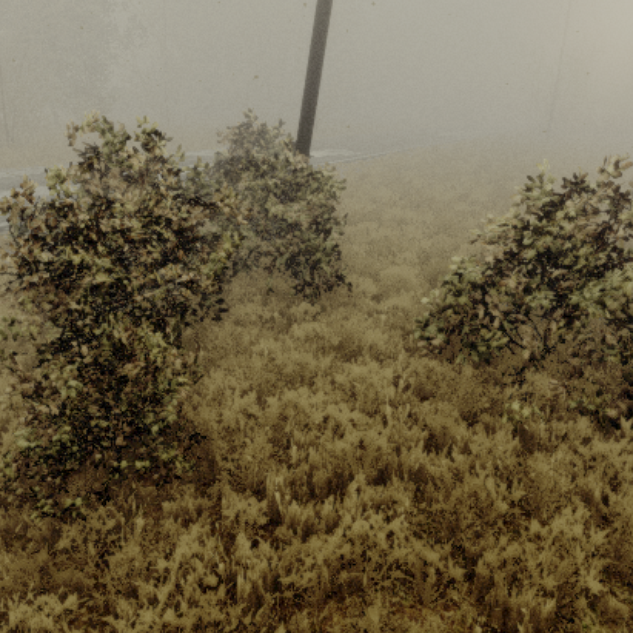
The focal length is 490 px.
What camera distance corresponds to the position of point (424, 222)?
44.1 feet

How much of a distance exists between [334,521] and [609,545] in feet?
7.28

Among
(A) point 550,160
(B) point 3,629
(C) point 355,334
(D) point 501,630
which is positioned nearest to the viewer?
(B) point 3,629

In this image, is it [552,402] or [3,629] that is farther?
[552,402]

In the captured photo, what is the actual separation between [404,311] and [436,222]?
565 cm

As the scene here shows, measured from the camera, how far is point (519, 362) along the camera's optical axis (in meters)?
6.22

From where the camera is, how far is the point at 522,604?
363cm

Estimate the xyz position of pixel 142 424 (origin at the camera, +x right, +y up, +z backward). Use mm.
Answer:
(-1537, -935, -4742)

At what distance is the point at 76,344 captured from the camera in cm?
376

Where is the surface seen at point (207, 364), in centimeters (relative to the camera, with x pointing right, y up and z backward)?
(-143, -60, -688)

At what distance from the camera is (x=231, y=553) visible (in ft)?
14.1

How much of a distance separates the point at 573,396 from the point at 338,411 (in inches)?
113

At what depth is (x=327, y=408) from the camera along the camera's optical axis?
5369 mm

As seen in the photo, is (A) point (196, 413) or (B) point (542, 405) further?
(B) point (542, 405)

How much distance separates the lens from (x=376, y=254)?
1046 centimetres

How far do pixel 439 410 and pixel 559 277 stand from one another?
2.22 meters

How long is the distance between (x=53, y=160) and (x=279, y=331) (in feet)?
60.8

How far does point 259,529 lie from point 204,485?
2.58 ft

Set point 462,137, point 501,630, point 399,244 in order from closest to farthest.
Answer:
point 501,630 < point 399,244 < point 462,137

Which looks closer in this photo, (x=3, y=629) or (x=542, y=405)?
(x=3, y=629)

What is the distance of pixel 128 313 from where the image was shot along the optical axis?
4.26 m

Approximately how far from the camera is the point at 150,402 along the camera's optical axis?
443 cm

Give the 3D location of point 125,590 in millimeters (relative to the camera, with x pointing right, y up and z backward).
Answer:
(-1337, -1927, -3918)
